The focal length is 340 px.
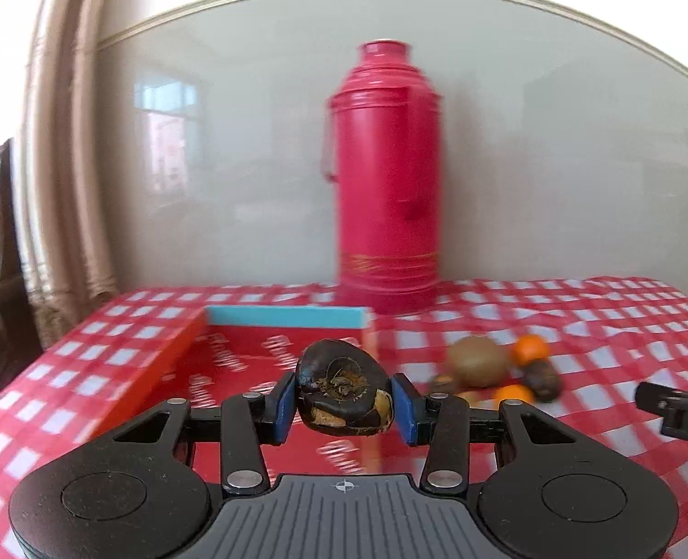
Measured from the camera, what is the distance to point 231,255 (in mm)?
581

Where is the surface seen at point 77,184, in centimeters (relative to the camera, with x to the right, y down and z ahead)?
(-49.3, -18.5, 46.9)

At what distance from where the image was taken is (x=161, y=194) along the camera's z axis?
0.553 metres

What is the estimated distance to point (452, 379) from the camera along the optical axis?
10.20 inches

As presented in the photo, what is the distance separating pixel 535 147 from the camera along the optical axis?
49.2cm

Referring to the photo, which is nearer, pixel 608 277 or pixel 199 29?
pixel 199 29

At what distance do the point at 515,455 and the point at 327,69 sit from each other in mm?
568

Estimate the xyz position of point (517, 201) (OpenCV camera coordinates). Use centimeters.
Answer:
(29.9, -13.9, 52.4)

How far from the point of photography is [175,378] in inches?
10.15

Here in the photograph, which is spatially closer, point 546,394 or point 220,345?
point 546,394

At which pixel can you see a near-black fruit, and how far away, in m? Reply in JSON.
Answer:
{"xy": [345, 392], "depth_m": 0.124}

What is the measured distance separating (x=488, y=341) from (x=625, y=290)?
1.436 ft

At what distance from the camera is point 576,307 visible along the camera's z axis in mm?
423

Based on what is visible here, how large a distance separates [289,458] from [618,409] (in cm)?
29.1

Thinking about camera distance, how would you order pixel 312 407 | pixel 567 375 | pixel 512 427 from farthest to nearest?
pixel 567 375 > pixel 312 407 > pixel 512 427

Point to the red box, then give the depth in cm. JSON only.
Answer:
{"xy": [154, 371], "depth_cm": 22.8}

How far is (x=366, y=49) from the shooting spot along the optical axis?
372 mm

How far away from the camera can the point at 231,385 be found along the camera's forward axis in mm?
290

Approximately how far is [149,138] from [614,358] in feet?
2.598
